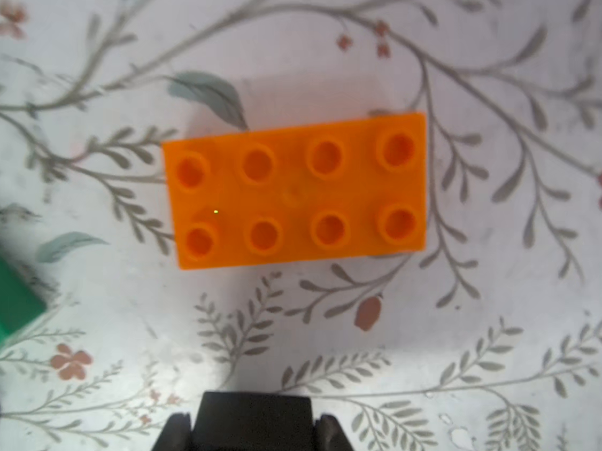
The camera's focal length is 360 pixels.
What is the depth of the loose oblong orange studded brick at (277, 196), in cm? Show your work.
Physical size ≈ 6.2 cm
Edge pixels: (170, 208), (426, 181)
Apparent size = √((426 − 170)² + (208 − 181)²) = 257 px
Depth = focal length × physical size ÷ apparent size = 360 × 6.2 ÷ 257 = 8.7 cm
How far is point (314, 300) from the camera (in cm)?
11.7
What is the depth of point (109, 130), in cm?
10.9
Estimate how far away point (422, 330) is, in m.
0.12
